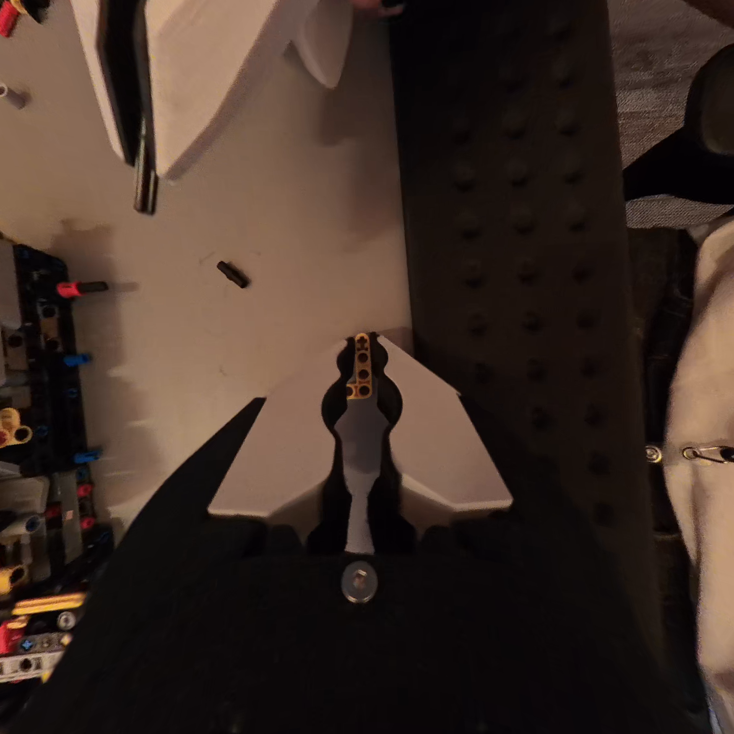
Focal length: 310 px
- camera to the black dimpled strip seen at (516, 278) distance pls
In centimeters, please.
= 13.6
- What's the 3D distance the yellow L-shaped beam seen at (362, 367) to the surface at (187, 424) (centimeters)?
= 9.4
- Distance of the loose black pin seen at (233, 274) from the lens (centimeters)?
= 15.2
- How far is the yellow L-shaped beam seen at (362, 367) from where the picture was taken (centimeters)?
= 14.8
